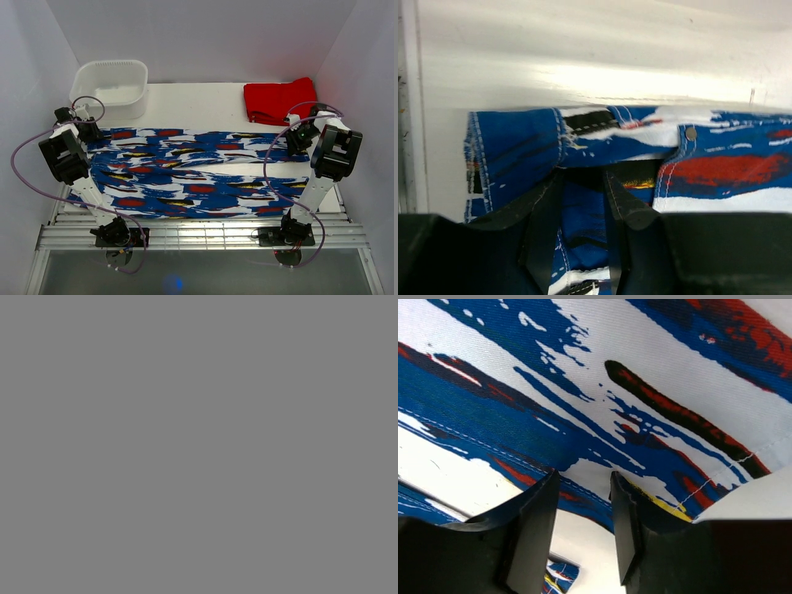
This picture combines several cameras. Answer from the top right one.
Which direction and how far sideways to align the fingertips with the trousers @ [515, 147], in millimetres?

left 33mm

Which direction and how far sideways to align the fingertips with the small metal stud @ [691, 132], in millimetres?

right 68mm

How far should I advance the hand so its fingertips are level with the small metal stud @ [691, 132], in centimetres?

about 2.3cm

